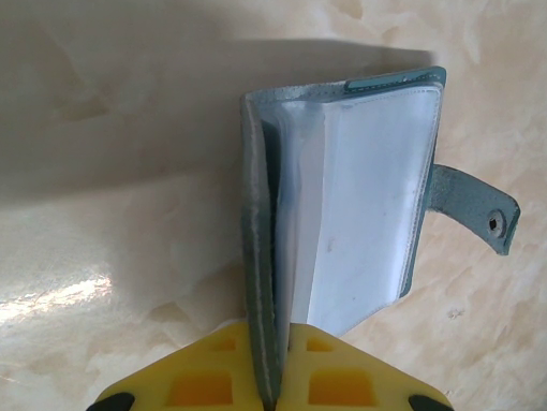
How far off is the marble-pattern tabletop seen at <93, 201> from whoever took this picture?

114 millimeters

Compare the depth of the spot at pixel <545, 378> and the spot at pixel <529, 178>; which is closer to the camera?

the spot at pixel <529, 178>

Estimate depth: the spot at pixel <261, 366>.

70 millimeters

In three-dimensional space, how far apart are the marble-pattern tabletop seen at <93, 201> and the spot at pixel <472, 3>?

156 millimeters

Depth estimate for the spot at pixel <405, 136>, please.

150 millimeters

